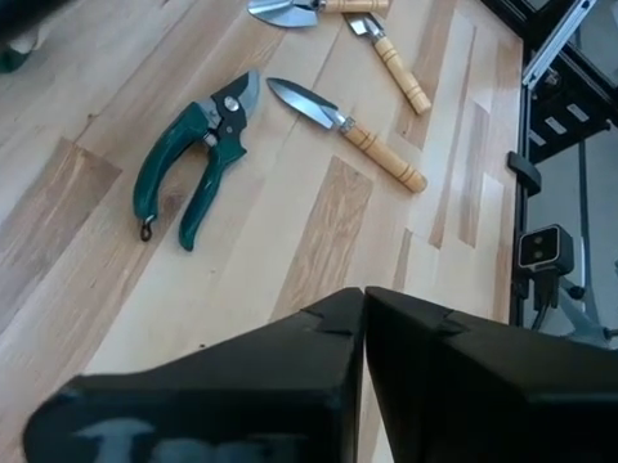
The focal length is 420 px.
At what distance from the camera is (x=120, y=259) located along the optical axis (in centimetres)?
26.0

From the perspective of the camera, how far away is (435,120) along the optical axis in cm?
47.1

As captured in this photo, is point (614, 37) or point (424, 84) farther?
point (614, 37)

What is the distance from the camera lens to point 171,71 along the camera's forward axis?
326 mm

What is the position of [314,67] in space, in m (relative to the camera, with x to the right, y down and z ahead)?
(0.006, -0.159, 0.405)

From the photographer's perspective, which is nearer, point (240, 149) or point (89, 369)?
point (89, 369)

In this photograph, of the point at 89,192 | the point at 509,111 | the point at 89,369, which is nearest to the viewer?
the point at 89,369

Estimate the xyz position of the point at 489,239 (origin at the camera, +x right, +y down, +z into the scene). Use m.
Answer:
(0.195, 0.009, 0.441)

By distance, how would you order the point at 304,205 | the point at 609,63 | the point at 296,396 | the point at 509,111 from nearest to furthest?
1. the point at 296,396
2. the point at 304,205
3. the point at 509,111
4. the point at 609,63

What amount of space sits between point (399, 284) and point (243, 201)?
0.15m

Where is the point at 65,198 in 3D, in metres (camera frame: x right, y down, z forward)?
(-0.148, -0.020, 0.257)

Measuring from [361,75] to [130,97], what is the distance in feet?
0.77

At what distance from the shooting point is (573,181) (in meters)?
2.23

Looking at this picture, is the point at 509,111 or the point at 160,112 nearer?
the point at 160,112

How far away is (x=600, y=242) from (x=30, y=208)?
2.55m

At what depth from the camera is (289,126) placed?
14.28 inches

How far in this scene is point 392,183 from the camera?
39.9 cm

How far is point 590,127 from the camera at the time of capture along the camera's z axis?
729mm

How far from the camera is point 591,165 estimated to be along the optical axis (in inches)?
94.70

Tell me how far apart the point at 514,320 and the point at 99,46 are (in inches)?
17.13

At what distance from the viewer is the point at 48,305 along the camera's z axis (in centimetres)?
23.4

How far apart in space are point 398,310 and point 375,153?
32.3cm
